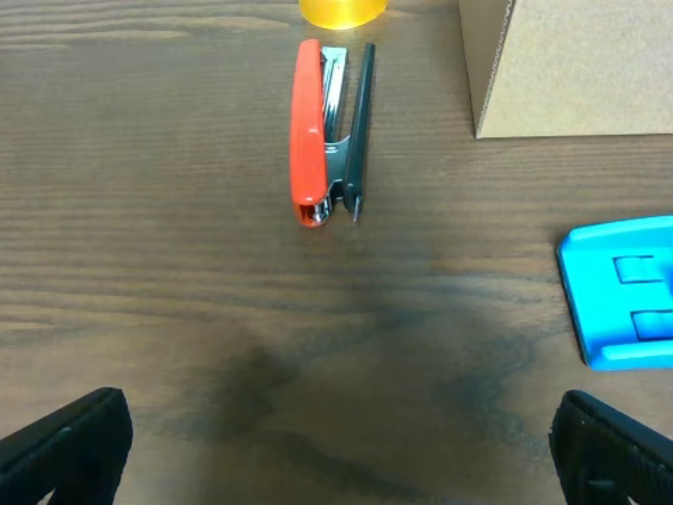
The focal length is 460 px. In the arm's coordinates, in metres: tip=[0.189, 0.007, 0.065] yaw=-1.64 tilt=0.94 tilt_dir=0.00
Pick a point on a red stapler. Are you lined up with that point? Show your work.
Red stapler: pixel (325, 156)
Spot straight below the gripper: (351, 445)
Error right in the image ≈ -0.010 m
Error up in the image ≈ 0.116 m
Image right, in the arm's axes = (cos(yaw), sin(yaw)) = (cos(-1.64), sin(-1.64)) = (-0.069, -0.998)
Image up, in the arm's axes = (-sin(yaw), cos(yaw)) = (0.998, -0.069)
Move = error right × image right + error up × image up = -0.010 × (-0.069, -0.998) + 0.116 × (0.998, -0.069) = (0.116, 0.002) m
Goal = tip + move = (0.189, 0.007) + (0.116, 0.002) = (0.305, 0.009) m
Length of the move = √(0.116² + 0.002²) = 0.116 m
Lined up (within 0.02 m)? 0.116 ≥ 0.02, so no
